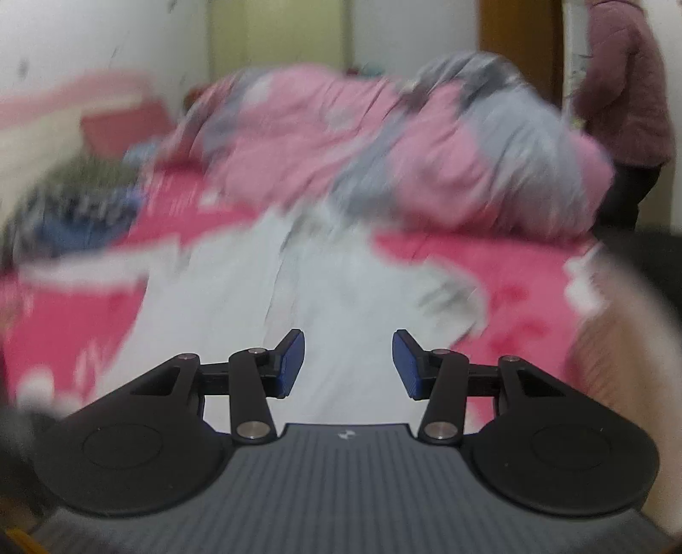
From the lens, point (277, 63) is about 1999 millimeters away.
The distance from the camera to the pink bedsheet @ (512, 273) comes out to 501 millimeters.
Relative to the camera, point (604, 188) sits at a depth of 517 millimeters.
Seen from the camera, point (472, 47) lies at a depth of 1954 millimeters.
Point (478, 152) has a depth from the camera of 551 millimeters.
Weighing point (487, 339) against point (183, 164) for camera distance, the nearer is point (487, 339).
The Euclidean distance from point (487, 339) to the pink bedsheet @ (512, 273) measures 184 millimeters.
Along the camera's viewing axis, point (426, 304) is 384 millimeters out.
